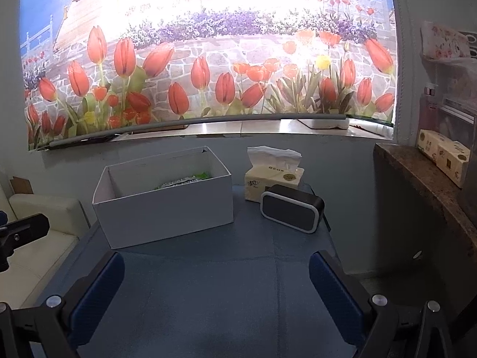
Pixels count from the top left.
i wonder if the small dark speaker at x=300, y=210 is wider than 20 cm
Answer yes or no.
No.
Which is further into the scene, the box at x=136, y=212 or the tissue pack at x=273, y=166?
The tissue pack.
